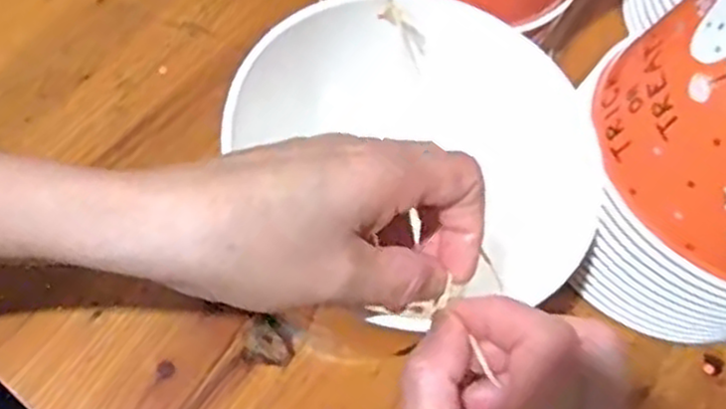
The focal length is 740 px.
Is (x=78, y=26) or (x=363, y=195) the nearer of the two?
(x=363, y=195)

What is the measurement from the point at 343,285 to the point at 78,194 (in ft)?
0.307

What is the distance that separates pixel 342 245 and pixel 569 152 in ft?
0.666

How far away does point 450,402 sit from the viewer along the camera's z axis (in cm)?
27.0

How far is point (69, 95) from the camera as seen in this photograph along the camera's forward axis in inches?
17.71

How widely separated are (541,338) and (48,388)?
26.2 centimetres

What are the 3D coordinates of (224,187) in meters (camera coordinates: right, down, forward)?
(-0.046, -0.006, 0.236)

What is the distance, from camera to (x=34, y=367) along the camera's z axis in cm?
38.5

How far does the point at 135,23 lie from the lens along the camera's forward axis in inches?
19.04

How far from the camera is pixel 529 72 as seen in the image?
0.401 meters

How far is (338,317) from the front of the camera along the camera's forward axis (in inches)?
16.74

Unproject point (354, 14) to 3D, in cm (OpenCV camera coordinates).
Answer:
(-0.6, -9.4, 36.1)

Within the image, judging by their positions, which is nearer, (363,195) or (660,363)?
(363,195)

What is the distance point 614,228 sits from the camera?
41.2 cm

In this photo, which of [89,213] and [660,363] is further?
[660,363]

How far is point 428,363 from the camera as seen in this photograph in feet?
0.900

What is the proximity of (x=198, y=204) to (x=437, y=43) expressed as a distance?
208 mm

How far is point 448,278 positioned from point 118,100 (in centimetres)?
26.8

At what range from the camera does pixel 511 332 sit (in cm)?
26.7

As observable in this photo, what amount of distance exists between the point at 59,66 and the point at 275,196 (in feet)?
0.954

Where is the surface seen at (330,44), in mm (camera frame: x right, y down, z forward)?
(-18, -80, 365)
